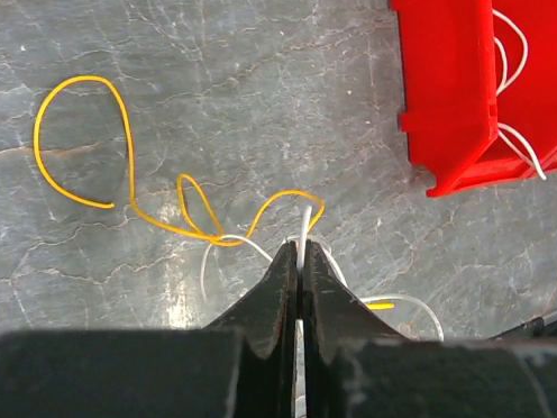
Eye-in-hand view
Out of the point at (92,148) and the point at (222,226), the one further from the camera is the point at (222,226).
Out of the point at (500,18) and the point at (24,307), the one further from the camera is the point at (500,18).
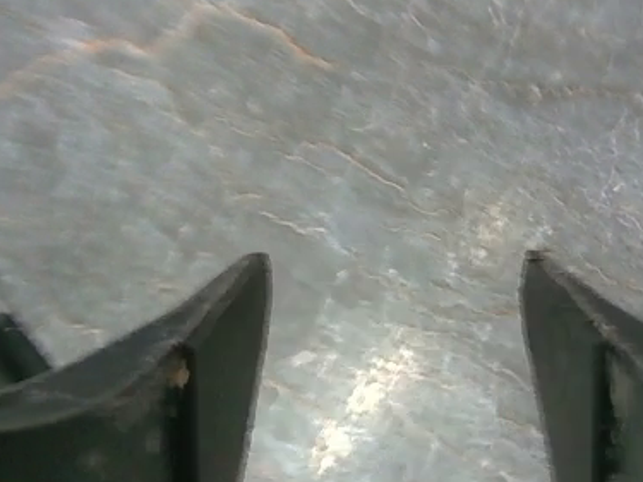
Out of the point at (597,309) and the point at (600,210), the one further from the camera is the point at (600,210).
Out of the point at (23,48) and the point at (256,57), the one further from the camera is the point at (23,48).
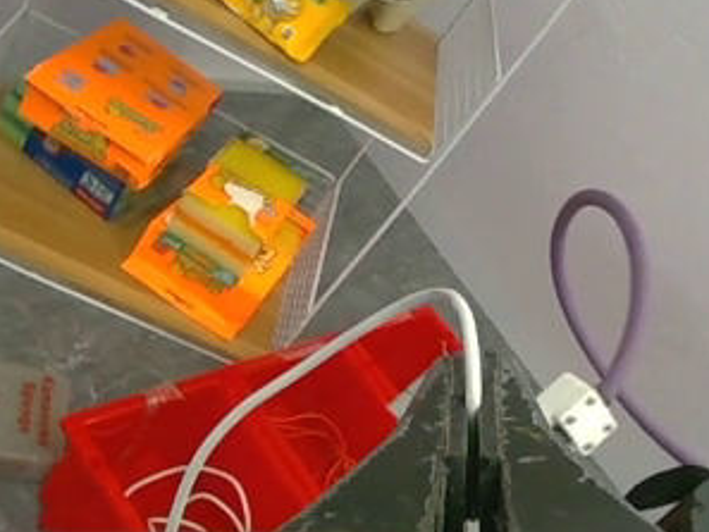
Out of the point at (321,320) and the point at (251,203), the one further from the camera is the point at (321,320).
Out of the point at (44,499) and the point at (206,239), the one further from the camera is the point at (206,239).
